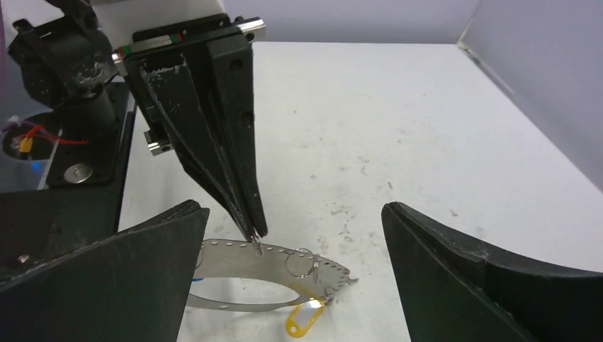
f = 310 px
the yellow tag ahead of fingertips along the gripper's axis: 0.5 cm
